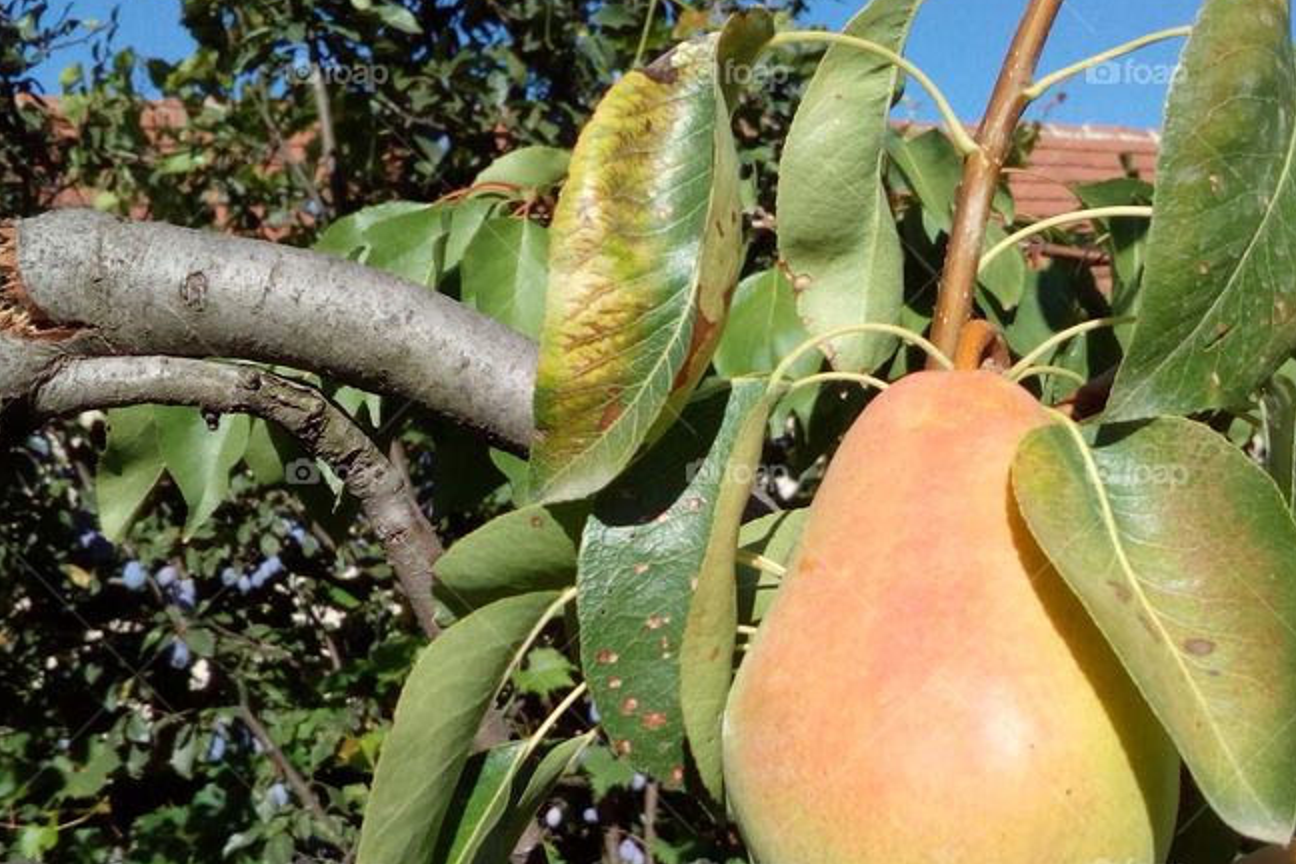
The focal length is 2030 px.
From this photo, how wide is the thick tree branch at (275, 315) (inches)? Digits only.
0.9
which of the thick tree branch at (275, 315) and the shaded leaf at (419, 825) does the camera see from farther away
thick tree branch
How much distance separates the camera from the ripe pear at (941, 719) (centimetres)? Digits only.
30.5
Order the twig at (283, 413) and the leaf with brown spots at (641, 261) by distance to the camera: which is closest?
leaf with brown spots
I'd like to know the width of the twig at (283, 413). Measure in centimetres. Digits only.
0.9
